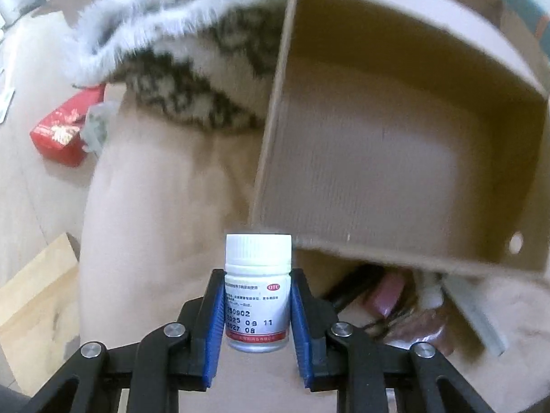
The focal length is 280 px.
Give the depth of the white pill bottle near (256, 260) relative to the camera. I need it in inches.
approx. 4.1 in
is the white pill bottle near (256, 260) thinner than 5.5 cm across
yes
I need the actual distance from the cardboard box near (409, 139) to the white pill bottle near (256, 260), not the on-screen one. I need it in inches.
approx. 8.5 in
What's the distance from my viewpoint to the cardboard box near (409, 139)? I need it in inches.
approx. 9.3 in
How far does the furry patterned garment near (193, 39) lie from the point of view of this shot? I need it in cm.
approx. 20.2 cm
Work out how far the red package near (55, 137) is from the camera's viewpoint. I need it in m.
approx. 0.671 m
